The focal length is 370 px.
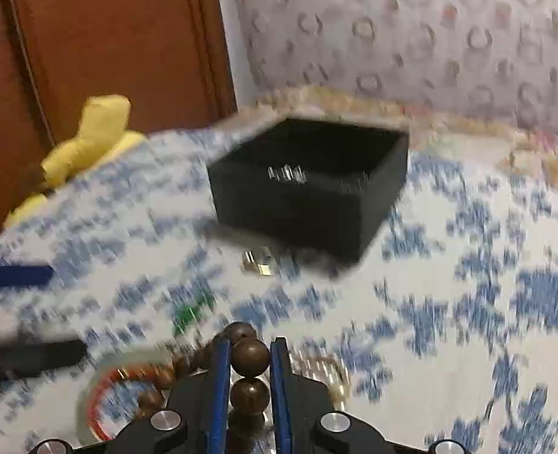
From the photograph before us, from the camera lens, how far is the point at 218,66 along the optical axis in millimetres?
1414

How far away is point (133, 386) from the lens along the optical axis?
0.614ft

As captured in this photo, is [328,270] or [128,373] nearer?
[128,373]

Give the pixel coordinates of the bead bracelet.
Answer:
(250, 356)

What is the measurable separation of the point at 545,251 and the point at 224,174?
0.872ft

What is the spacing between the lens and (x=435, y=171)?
36.2 cm

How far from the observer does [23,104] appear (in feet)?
2.468

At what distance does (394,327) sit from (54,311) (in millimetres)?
245

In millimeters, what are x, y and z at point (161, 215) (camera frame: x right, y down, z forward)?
(-111, -12, 341)

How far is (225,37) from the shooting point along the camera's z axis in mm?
2137

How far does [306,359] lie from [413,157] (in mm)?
286

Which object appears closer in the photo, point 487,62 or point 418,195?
point 418,195

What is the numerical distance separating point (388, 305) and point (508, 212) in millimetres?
170

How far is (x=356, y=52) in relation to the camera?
1950mm

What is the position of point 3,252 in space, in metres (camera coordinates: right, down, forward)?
(-0.300, 0.022, 0.324)

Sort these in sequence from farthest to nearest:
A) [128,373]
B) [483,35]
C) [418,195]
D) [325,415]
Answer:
1. [483,35]
2. [418,195]
3. [128,373]
4. [325,415]

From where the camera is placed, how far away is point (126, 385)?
18.7 cm

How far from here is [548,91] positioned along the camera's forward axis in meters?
1.516
